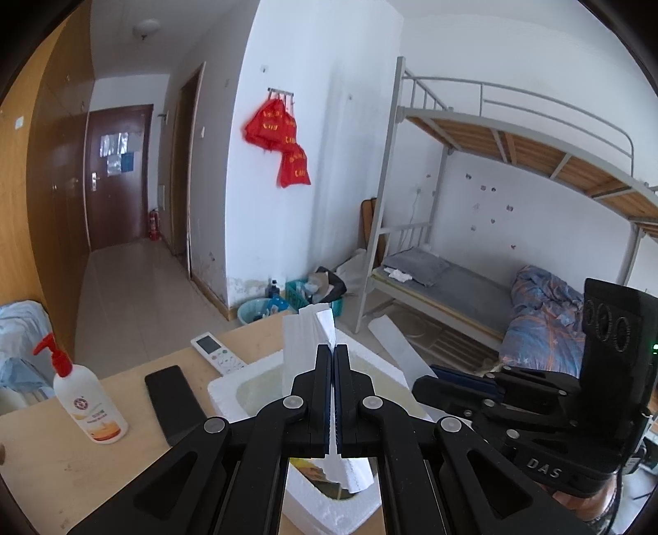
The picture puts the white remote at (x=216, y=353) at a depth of 0.4 m.
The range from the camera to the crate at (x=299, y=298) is 1.9 m.
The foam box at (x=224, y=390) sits 0.2 m from the camera.
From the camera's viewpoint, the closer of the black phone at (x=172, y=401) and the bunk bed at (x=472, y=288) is the black phone.
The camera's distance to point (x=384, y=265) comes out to 1.7 m.
